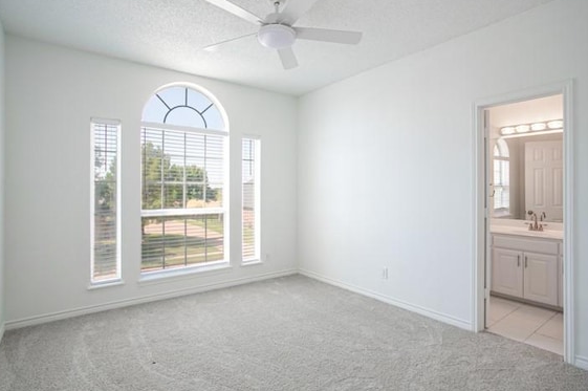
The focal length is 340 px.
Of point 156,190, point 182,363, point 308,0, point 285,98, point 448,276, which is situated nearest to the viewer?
point 308,0

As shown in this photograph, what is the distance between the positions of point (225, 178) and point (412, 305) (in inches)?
114

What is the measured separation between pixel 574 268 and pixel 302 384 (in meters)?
2.19

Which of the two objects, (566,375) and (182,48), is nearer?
(566,375)

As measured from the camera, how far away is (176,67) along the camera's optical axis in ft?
13.6

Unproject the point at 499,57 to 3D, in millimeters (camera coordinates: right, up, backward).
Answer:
(1813, 1219, -2944)

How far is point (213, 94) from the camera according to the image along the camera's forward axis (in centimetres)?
461

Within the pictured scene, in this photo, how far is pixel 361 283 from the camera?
170 inches

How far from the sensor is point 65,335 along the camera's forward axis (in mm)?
3170

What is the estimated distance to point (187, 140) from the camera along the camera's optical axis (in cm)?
452

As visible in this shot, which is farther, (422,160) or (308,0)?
(422,160)

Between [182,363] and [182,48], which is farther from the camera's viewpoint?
[182,48]

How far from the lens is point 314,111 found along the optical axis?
16.7 ft

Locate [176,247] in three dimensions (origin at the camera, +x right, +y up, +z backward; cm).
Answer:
(-151, -68, -447)

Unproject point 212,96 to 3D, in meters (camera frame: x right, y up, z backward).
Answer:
(-1.09, 1.32, -4.63)

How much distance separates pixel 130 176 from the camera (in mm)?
3999

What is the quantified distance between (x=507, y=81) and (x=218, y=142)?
3470 mm

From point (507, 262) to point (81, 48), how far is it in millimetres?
5317

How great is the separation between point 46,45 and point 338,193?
3598mm

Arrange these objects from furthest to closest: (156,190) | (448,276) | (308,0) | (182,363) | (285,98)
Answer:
(285,98), (156,190), (448,276), (182,363), (308,0)

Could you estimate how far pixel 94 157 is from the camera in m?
3.84

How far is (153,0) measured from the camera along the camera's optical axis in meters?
2.69

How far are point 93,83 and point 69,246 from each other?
1.75 m
